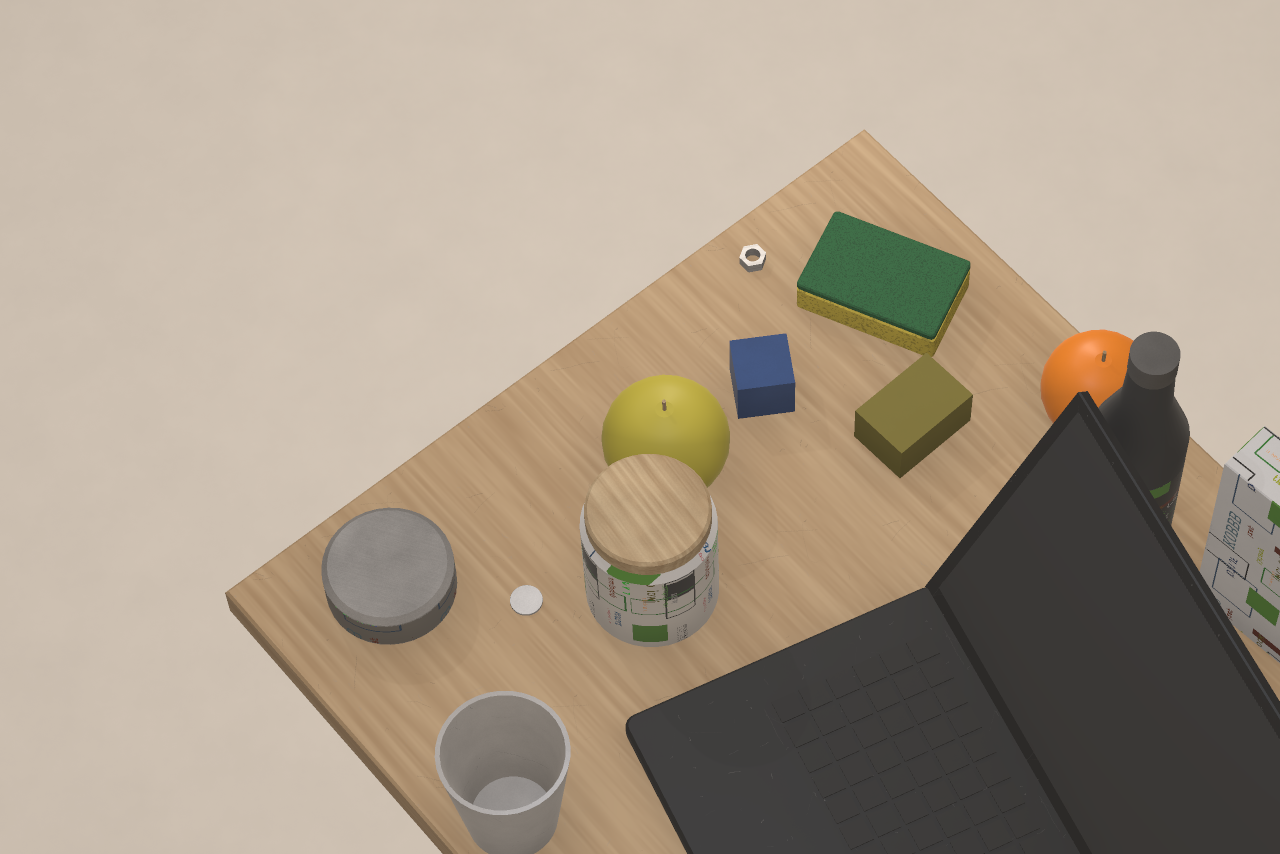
Prompt: Give me the range from the camera to the block at (x=913, y=415). Measure in meters. Just the number.
Response: 2.3

Prompt: does the nut at (x=752, y=264) exceed 1 m in distance from the camera
Response: yes

Prompt: Could you work out the distance between the cup at (x=505, y=769) and the sponge at (x=883, y=284)? Measure in meters. Just the number.
Response: 0.4

